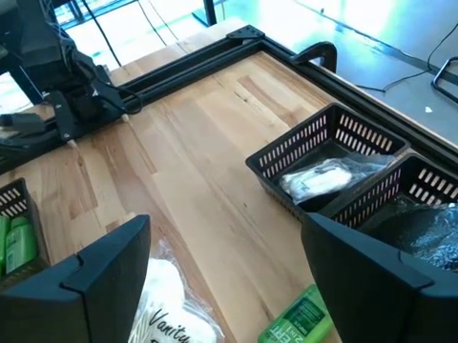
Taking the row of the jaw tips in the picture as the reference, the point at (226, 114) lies above it.
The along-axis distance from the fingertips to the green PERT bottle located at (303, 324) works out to 11.6 cm.
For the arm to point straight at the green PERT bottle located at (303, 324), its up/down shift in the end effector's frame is 17.1 cm down.
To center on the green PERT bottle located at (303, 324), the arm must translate right.
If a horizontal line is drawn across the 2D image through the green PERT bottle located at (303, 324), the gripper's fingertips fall above it.
